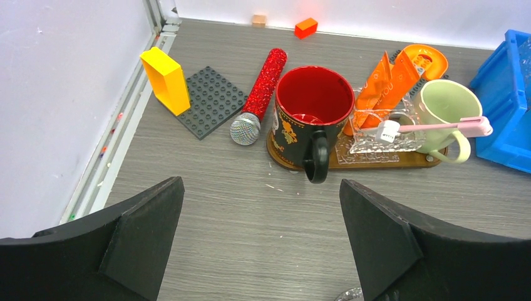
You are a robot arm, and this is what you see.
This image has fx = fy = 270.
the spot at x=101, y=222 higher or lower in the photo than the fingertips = Lower
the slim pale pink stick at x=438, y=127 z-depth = 33.5 cm
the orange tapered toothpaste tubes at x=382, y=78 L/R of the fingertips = Right
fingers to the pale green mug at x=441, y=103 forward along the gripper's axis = 25.4 cm
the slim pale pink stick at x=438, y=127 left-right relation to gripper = Right
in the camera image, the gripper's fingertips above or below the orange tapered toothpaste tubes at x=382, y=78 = Below
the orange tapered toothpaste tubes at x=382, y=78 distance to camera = 34.2 cm
